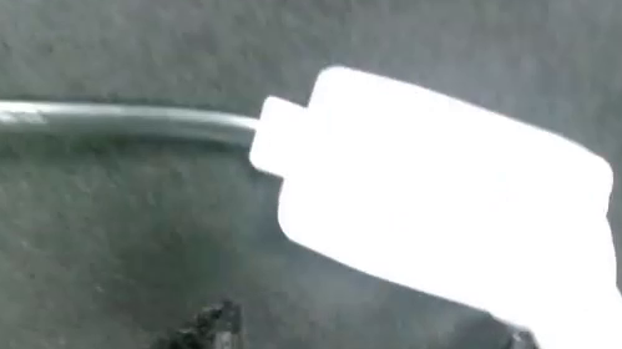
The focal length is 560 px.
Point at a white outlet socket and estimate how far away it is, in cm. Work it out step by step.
Position in the image: (439, 219)
Endpoints: (428, 293), (528, 125)
Size in the image = sqrt((528 - 428)^2 + (293 - 125)^2) = 196 px
Real size ≈ 3.6 cm
Distance from the camera = focal length * real size / size in the image = 560 * 3.6 / 196 = 10.3 cm
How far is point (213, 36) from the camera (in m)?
0.10
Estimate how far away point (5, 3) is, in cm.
10.0
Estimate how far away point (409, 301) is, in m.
0.13
